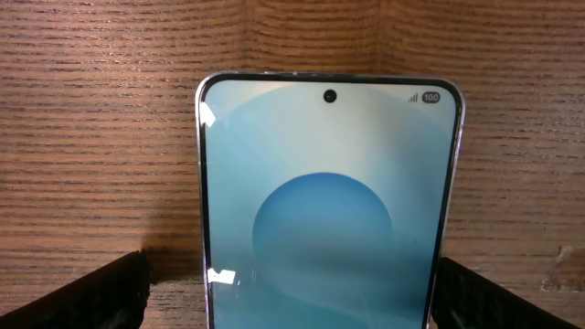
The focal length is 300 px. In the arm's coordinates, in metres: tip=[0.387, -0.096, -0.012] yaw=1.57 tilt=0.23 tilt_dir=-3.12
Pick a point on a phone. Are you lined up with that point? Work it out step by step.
Phone: pixel (330, 146)
Where the gripper would land: (290, 270)
Gap right in the image ~ 0.011 m
Gap up in the image ~ 0.041 m
Image right, in the arm's axes = (cos(yaw), sin(yaw)) = (cos(1.57), sin(1.57)) = (0.001, 1.000)
Image up, in the arm's axes = (-sin(yaw), cos(yaw)) = (-1.000, 0.001)
Move = gap right * image right + gap up * image up = 0.011 * (0.001, 1.000) + 0.041 * (-1.000, 0.001) = (-0.041, 0.011) m
Goal = tip + move = (0.387, -0.096) + (-0.041, 0.011) = (0.346, -0.085) m
Distance to move = sqrt((-0.041)**2 + 0.011**2) = 0.042 m
Lined up (within 0.02 m)? 0.042 >= 0.02, so no
